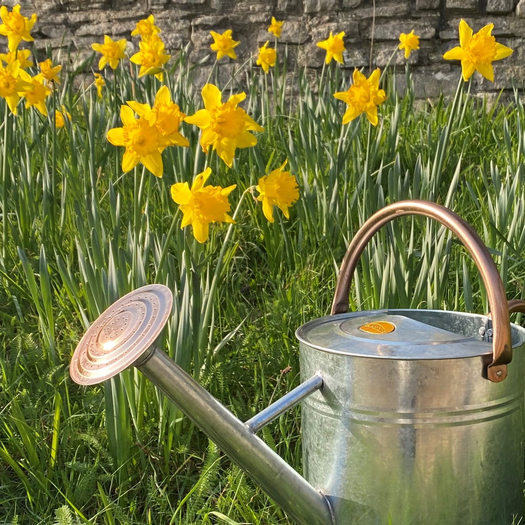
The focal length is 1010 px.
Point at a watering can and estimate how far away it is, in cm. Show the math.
Pixel: (374, 418)
Endpoints: (80, 345), (523, 452)
Size in the image = sqrt((523 - 80)^2 + (452 - 345)^2) = 456 px
Physical size ≈ 40.2 cm
Depth = focal length * physical size / size in the image = 1010 * 40.2 / 456 = 89.0 cm
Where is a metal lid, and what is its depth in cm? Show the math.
Pixel: (399, 335)
Endpoints: (295, 332), (486, 336)
Size in the image = sqrt((486 - 295)^2 + (336 - 332)^2) = 191 px
Physical size ≈ 17.4 cm
Depth = focal length * physical size / size in the image = 1010 * 17.4 / 191 = 92.0 cm
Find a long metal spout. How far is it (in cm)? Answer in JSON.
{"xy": [194, 400], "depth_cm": 83.4}
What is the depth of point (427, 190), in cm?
135.1
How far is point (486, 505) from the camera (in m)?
0.911
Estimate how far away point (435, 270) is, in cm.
113.4
